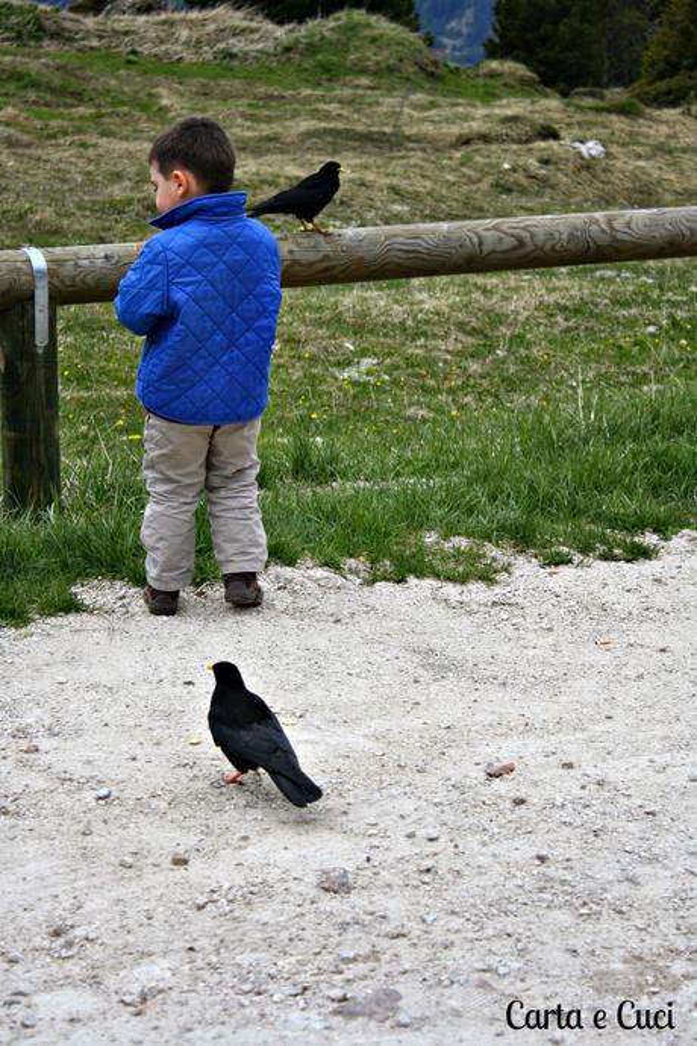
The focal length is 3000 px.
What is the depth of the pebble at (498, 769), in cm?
857.0
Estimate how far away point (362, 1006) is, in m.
6.285
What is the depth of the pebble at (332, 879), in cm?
724.6
